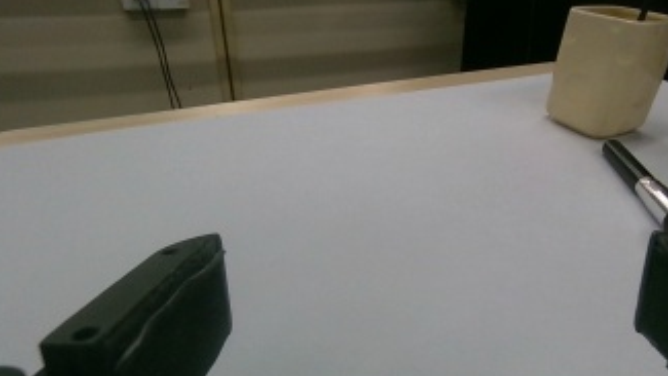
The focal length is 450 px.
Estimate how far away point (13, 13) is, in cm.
110.8
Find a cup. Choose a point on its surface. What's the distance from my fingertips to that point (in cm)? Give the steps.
Where the fingertips would meet: pixel (426, 252), depth ≈ 11.4 cm
Cup: pixel (617, 48), depth ≈ 38.8 cm
Ahead = object depth - fingertip depth = 38.8 - 11.4 = 27.4 cm
Right of the fingertips ≈ 19.0 cm
Down from the fingertips ≈ -16.0 cm
Distance = √(ahead² + right² + down²) = √(27.4² + 19.0² + (-16.0)²) = 37.0 cm
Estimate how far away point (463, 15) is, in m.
1.822
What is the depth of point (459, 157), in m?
0.386
